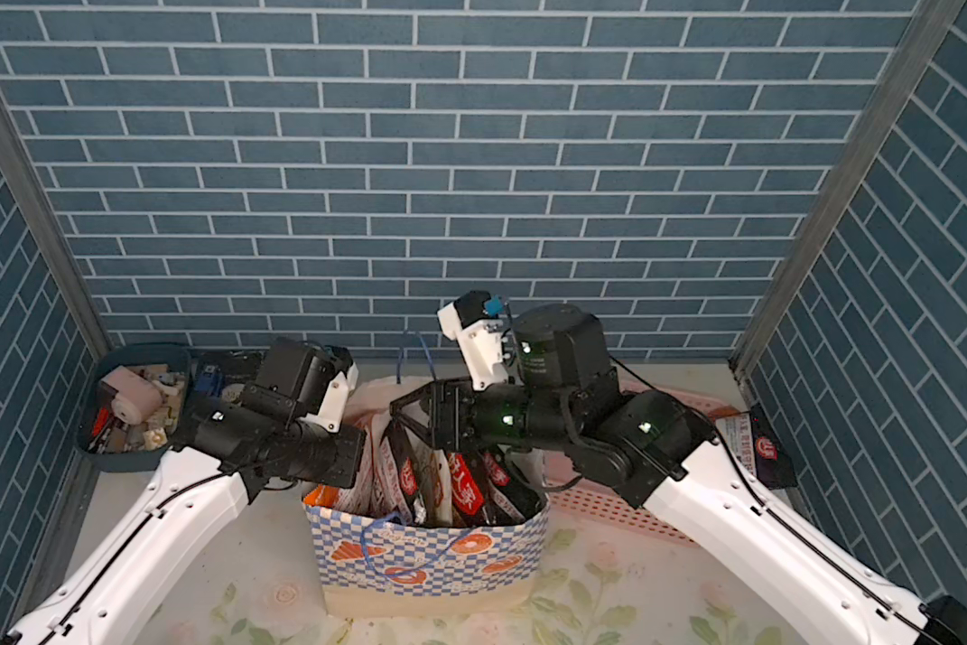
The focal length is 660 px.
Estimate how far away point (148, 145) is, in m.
0.956
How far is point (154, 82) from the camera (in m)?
0.884
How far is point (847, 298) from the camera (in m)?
0.995
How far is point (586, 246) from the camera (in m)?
1.077
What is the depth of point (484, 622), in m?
0.923
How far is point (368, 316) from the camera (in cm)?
118.3
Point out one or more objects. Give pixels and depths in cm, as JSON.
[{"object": "teal stationery tray", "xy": [141, 392], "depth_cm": 110.8}]
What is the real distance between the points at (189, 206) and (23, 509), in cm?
52.2
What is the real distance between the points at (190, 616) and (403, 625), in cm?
29.5
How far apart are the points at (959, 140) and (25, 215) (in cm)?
125.2
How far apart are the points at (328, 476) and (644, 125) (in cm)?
67.1
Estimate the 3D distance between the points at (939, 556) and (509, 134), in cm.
77.6
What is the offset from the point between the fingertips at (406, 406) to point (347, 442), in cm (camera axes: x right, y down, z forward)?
-6.2, 3.8, -0.3
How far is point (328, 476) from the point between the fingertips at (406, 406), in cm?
11.1
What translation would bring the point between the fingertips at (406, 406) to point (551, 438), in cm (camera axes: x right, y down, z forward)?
12.3, 3.1, -12.9
